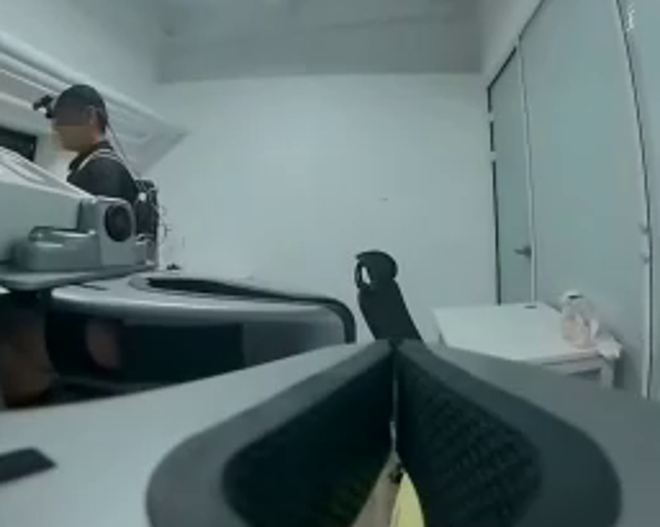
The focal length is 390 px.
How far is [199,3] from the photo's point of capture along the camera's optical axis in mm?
3195

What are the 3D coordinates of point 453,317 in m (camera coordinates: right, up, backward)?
(0.588, -0.279, -1.868)

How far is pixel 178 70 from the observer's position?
133.03 inches

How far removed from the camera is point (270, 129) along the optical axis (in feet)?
10.75

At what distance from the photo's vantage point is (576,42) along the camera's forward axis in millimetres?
1289

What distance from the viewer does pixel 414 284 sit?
3195 mm

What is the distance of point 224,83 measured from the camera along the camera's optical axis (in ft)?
10.87

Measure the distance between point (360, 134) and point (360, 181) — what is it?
1.332 ft

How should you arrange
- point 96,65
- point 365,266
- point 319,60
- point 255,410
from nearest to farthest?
point 255,410 → point 365,266 → point 96,65 → point 319,60

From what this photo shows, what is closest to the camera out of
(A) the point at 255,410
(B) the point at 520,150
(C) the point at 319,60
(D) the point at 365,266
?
(A) the point at 255,410

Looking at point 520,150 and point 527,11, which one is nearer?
point 527,11

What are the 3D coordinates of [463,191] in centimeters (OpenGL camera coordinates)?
(111.2, 57.1, -307.2)

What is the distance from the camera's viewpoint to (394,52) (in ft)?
10.14

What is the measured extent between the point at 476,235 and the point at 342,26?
7.453ft

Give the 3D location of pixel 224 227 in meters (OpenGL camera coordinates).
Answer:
(-0.916, 0.289, -3.393)

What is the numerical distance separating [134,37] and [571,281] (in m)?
3.83

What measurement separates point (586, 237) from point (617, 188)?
32.8cm

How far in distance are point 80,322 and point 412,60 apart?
355.1 centimetres

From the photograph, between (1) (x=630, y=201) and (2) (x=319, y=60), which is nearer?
(1) (x=630, y=201)

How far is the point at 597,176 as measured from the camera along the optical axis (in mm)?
1297

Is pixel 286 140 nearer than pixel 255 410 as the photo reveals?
No

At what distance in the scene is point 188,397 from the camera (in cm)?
7.8

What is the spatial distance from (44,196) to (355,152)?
10.463 feet
